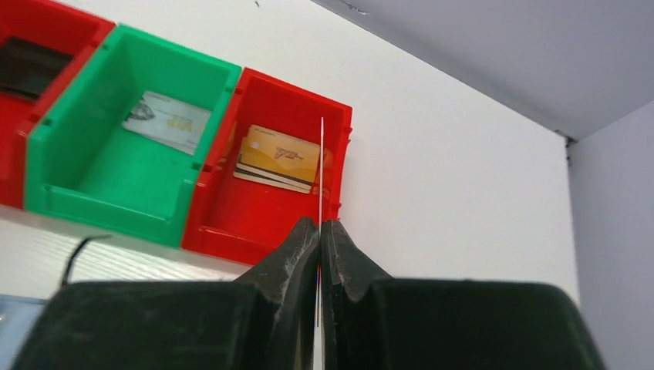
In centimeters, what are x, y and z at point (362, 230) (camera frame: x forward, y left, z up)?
(38.2, -4.3, -5.4)

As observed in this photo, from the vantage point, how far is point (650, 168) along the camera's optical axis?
0.47m

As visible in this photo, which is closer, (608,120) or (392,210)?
(392,210)

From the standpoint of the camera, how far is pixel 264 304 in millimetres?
38

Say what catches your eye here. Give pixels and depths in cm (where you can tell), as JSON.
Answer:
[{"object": "silver-grey card", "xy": [166, 122], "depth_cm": 35.5}, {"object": "green bin", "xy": [101, 177], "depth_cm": 31.8}, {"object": "thin card", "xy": [321, 166]}]

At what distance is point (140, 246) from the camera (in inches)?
12.00

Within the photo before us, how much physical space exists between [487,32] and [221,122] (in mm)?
459

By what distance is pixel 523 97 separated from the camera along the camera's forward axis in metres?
0.59

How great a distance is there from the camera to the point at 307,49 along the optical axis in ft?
1.60

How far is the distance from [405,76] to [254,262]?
1.258 feet

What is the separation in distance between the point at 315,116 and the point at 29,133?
0.24 meters

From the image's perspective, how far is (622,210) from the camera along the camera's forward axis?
1.555 ft

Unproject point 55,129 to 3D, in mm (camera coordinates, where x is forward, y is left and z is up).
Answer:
(256, 209, 42)

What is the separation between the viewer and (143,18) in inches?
16.61

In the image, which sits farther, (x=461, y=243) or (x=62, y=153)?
(x=461, y=243)

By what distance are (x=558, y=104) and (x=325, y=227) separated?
62.8cm

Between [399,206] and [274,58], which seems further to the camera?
[274,58]

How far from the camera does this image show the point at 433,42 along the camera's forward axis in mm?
572
